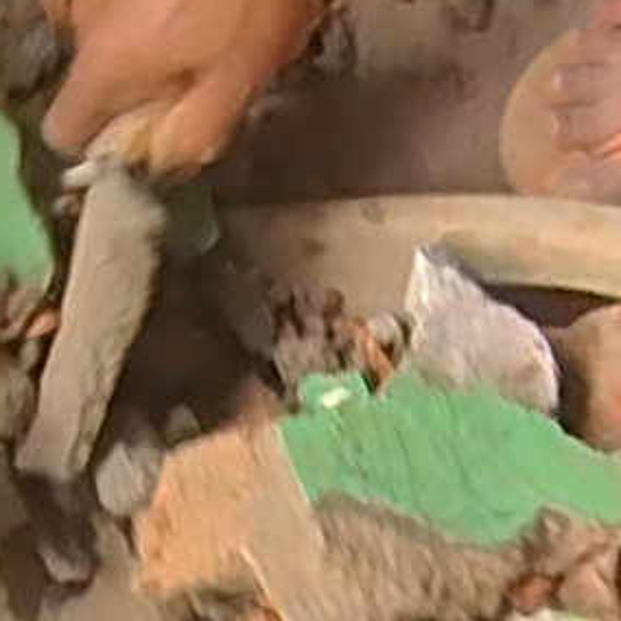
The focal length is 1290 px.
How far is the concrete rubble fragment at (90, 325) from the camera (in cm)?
44.0
